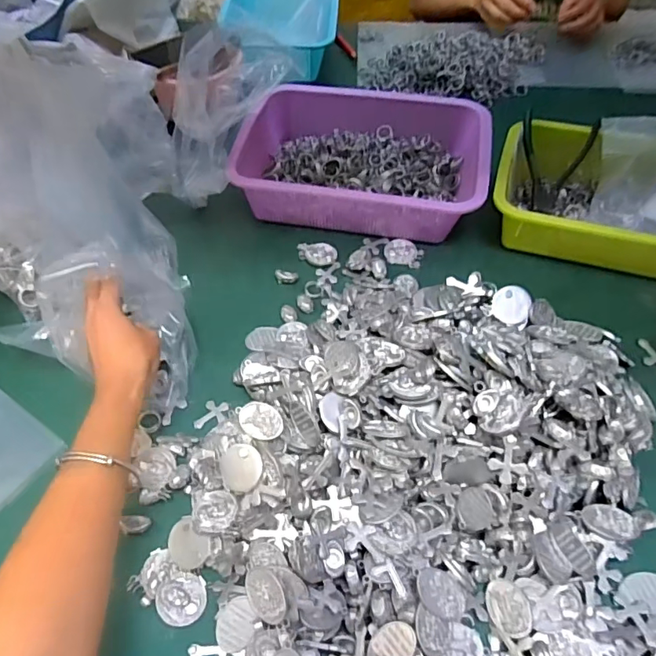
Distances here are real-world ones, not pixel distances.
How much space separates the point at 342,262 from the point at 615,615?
433 mm

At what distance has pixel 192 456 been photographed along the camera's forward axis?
45.7 centimetres

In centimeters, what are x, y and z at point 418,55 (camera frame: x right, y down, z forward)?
(13.9, -42.9, 88.0)

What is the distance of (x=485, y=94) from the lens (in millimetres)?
883

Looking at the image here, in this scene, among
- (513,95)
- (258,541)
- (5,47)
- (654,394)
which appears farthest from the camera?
(513,95)

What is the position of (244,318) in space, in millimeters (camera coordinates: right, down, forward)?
(-96, -10, 581)

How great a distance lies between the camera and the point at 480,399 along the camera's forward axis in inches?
17.23

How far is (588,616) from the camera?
1.258 feet

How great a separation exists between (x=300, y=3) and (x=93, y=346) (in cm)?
89.3

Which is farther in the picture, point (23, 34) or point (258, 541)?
point (23, 34)

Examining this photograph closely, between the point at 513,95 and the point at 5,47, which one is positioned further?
the point at 513,95

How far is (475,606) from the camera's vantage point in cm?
39.2

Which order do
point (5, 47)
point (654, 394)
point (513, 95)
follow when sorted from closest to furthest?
point (654, 394), point (5, 47), point (513, 95)

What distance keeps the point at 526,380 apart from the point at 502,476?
0.283 feet

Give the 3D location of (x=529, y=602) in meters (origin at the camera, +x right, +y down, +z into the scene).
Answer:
(0.150, 0.206, 0.384)

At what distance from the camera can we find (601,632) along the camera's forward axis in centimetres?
38.0

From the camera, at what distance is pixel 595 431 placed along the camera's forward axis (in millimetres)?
440

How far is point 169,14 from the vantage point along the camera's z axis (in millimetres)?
886

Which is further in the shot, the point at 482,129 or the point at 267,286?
the point at 482,129

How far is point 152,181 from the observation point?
70.8cm

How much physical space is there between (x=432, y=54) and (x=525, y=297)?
0.520 metres

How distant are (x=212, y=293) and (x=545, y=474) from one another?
1.300 feet

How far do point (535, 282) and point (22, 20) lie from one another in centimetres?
70.6
